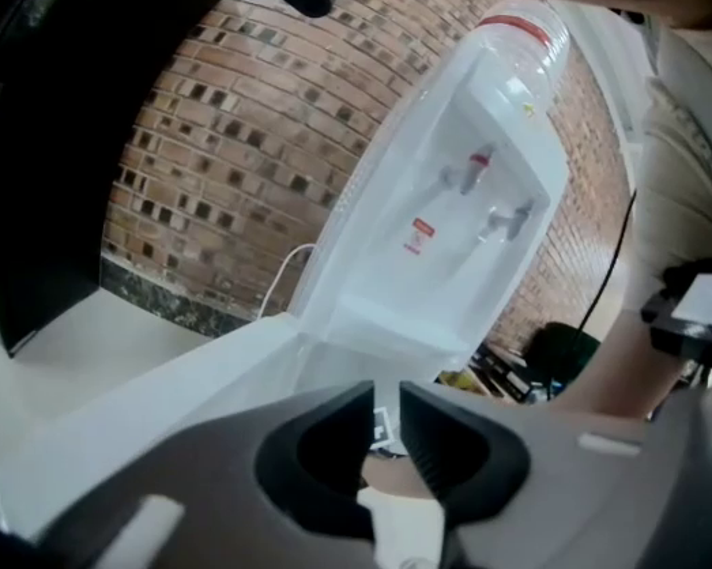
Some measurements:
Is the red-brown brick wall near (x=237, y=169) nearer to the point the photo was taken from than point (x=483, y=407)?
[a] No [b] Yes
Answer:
a
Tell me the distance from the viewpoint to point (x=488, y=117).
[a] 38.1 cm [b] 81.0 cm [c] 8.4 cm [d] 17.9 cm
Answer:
d
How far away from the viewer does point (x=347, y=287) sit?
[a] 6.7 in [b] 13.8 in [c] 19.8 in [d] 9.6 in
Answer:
d
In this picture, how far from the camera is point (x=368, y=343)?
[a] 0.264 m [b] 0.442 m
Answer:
a
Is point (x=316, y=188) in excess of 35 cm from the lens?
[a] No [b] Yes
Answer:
b
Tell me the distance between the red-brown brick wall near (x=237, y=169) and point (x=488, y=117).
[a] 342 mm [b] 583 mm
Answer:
b
